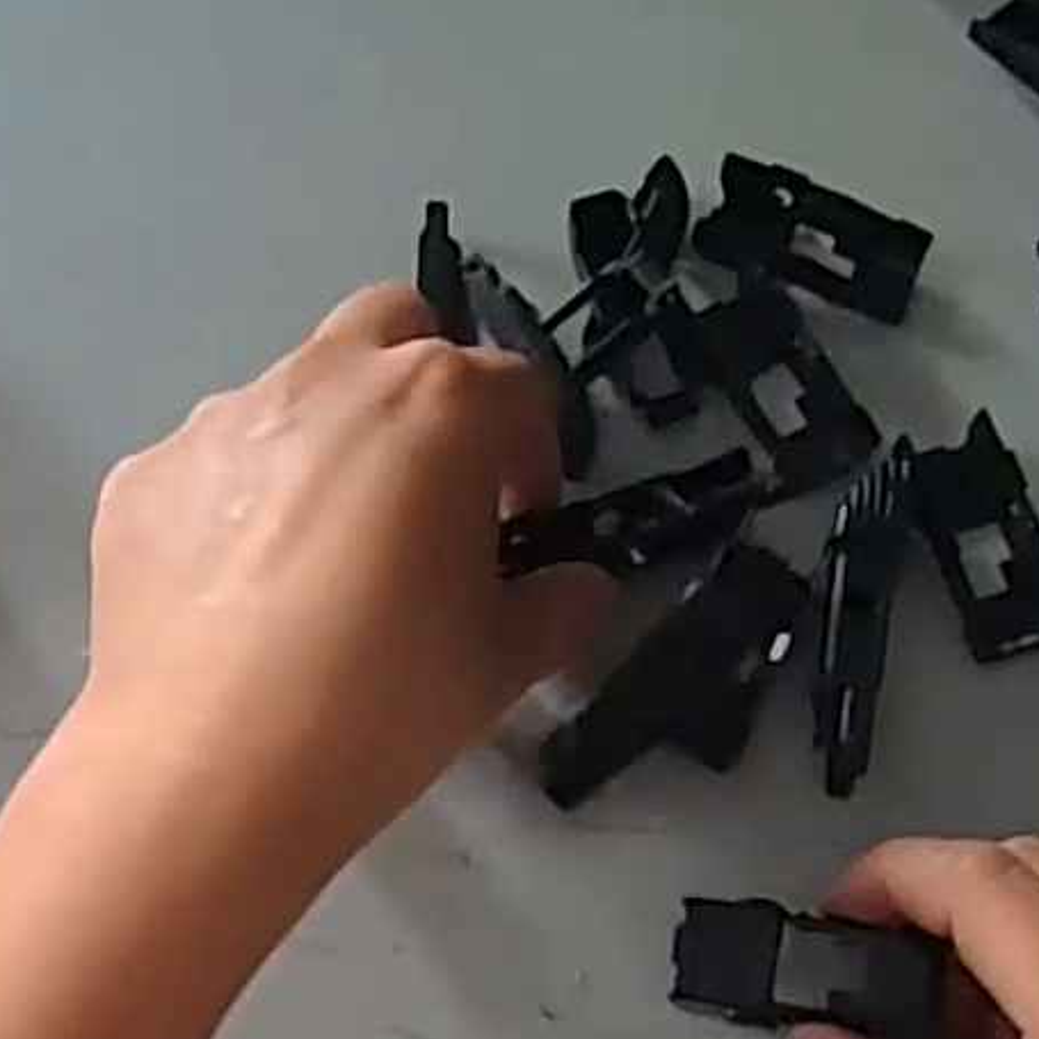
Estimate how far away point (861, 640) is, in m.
0.32
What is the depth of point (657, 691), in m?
0.32
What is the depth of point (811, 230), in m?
0.36
